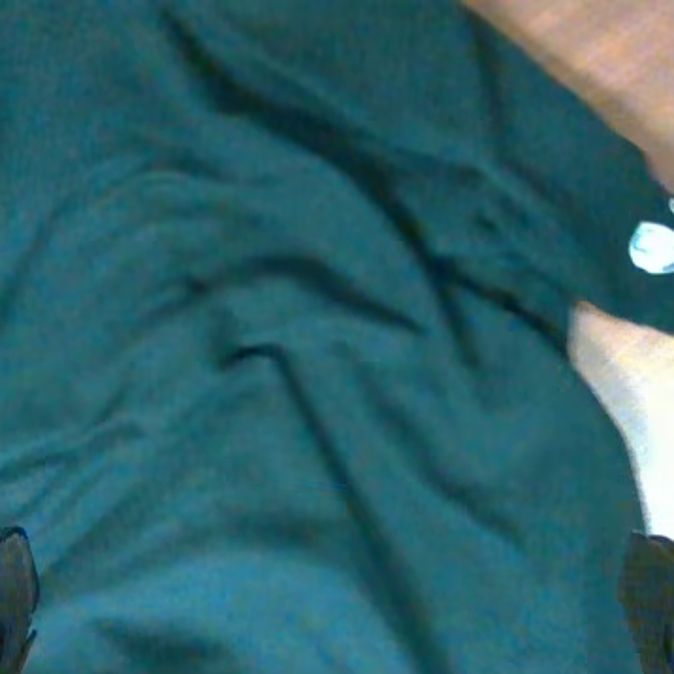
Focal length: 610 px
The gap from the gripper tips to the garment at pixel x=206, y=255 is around 217 millimetres.
